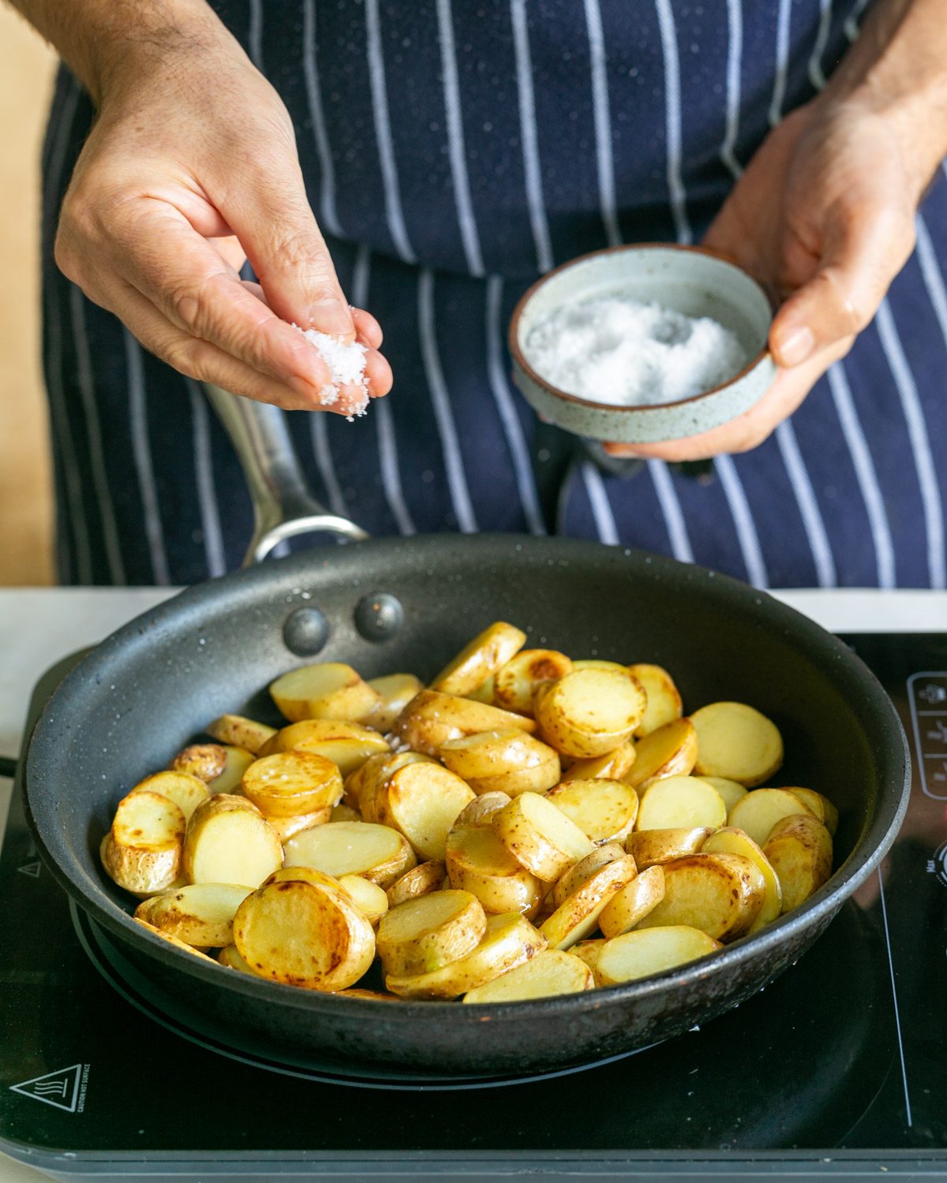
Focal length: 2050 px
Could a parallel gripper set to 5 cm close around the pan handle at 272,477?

Yep.

